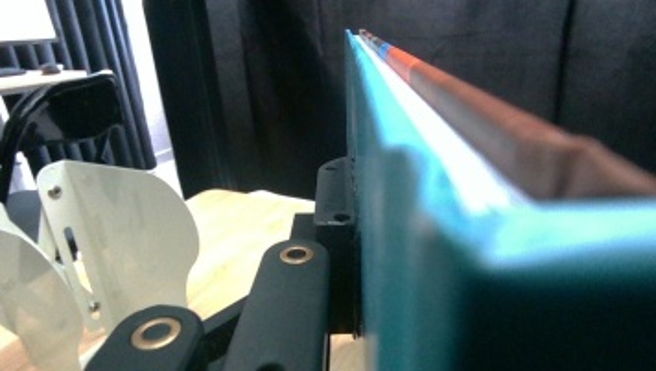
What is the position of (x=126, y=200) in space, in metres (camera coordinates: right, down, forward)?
(-0.152, 0.011, 0.305)

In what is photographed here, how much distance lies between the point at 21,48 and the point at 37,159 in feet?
1.697

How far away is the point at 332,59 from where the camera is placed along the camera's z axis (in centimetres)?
136.2

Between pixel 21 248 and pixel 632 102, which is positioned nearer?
pixel 21 248

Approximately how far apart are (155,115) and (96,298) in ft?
7.631

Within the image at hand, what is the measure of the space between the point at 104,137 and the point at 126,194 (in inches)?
40.49

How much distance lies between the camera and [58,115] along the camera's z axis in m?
0.920

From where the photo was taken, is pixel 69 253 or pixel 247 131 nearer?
pixel 69 253

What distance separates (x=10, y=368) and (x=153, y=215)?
205 millimetres

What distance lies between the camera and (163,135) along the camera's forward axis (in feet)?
8.326

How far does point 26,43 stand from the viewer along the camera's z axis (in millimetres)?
1631

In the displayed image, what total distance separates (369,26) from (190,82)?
2.203ft

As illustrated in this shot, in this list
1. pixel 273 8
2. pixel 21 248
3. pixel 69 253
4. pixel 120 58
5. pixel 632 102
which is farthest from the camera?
pixel 120 58

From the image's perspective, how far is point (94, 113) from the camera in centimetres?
103.1

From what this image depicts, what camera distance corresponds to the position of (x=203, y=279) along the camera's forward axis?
0.456m

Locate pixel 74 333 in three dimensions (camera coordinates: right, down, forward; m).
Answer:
(-0.168, 0.098, 0.269)

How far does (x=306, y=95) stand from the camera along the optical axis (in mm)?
1462

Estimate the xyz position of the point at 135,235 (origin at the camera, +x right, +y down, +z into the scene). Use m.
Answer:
(-0.150, 0.039, 0.315)

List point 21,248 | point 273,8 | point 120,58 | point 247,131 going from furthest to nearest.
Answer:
point 120,58 > point 247,131 > point 273,8 > point 21,248

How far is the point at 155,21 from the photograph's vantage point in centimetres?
138.2

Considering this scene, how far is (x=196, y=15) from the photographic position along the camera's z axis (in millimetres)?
1380

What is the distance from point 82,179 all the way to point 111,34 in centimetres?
220.5

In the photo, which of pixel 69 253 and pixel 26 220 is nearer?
pixel 69 253
